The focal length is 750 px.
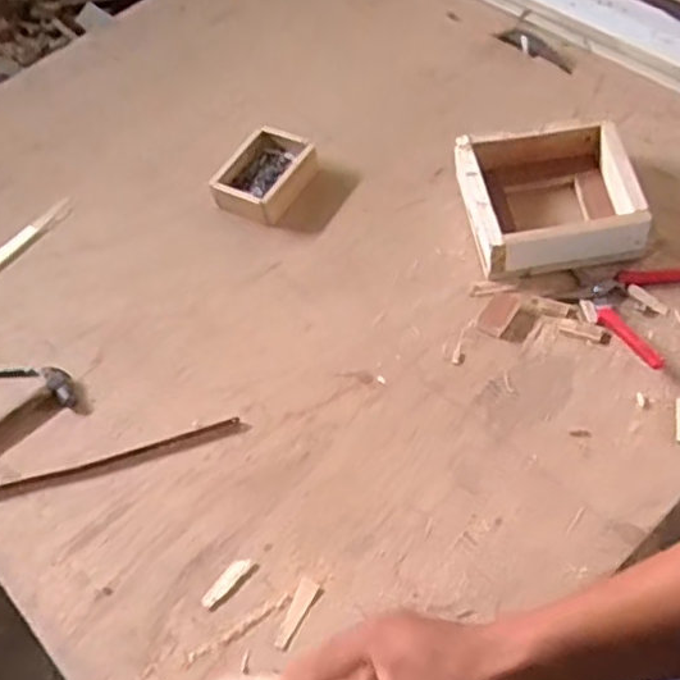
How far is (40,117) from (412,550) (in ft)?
3.017

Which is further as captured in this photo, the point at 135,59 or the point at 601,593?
the point at 135,59

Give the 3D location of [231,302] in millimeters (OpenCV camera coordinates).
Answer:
(-136, -45, 951)

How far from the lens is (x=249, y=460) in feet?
2.692

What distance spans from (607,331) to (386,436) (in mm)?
280

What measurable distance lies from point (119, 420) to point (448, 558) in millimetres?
418

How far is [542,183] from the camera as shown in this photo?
39.44 inches

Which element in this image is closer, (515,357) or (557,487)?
(557,487)

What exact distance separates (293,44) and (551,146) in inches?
18.82

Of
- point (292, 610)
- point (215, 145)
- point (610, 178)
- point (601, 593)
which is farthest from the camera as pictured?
point (215, 145)

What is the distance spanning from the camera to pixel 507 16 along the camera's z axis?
1.197m

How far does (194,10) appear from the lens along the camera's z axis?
1.260m

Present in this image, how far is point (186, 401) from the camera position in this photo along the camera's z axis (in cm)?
88.6

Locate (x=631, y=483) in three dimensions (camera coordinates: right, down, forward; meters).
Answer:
(0.297, 0.146, 0.740)

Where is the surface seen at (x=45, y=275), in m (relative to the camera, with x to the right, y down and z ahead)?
(-0.396, -0.084, 1.030)

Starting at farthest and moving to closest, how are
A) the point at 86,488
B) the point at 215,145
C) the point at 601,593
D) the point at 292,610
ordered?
1. the point at 215,145
2. the point at 86,488
3. the point at 292,610
4. the point at 601,593

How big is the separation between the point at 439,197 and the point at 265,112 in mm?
354

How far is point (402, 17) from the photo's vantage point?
1.254m

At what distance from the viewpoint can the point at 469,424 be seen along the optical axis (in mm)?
812

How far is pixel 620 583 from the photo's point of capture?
425mm

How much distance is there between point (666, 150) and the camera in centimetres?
100.2

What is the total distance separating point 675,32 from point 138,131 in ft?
2.618
